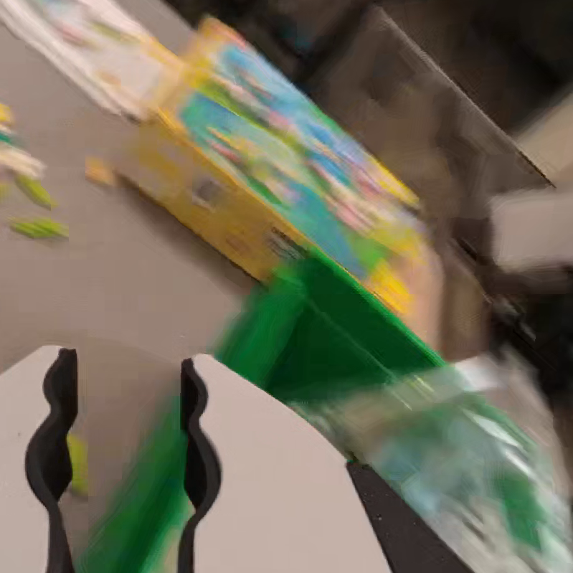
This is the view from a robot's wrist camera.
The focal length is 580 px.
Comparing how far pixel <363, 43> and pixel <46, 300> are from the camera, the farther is pixel <363, 43>.
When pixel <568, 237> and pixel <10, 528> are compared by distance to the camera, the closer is pixel <10, 528>.
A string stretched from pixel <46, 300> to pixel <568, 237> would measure 2623mm.
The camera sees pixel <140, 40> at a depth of 589mm.
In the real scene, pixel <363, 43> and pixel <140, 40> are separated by 3087mm, point to point.
